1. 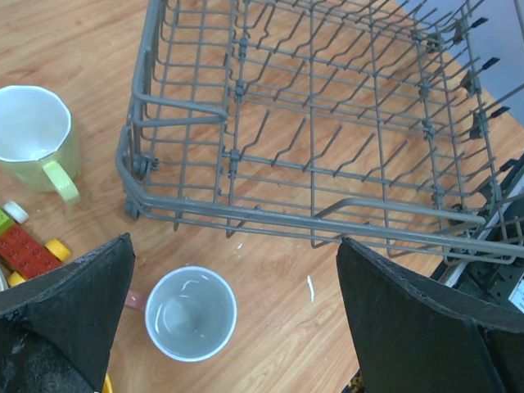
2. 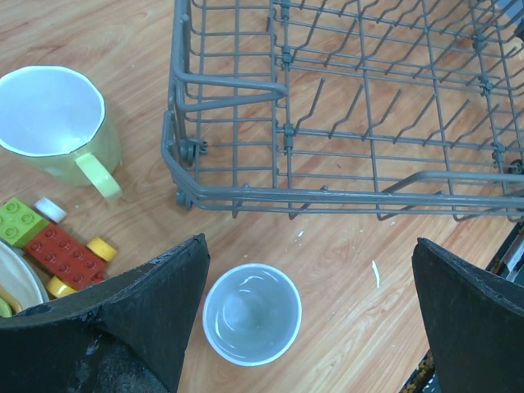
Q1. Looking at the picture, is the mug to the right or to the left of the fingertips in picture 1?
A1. left

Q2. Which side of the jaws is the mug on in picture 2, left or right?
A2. left

